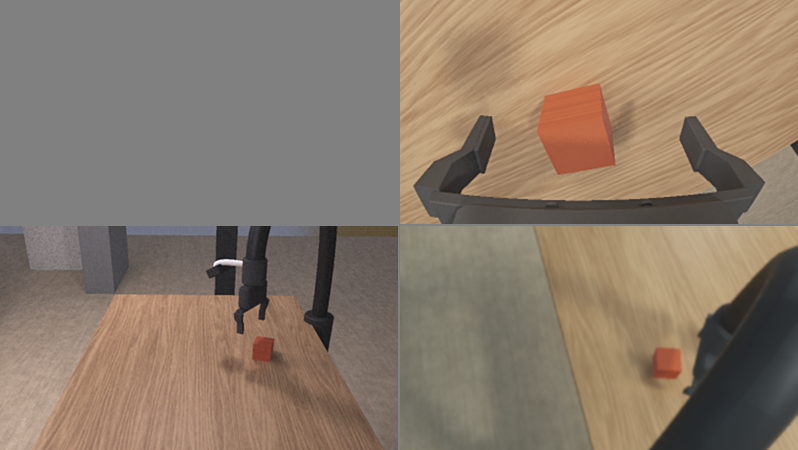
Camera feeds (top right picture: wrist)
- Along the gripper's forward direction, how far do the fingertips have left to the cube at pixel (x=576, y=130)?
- approximately 2.9 centimeters
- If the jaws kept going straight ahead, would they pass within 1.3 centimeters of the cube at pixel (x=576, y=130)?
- no
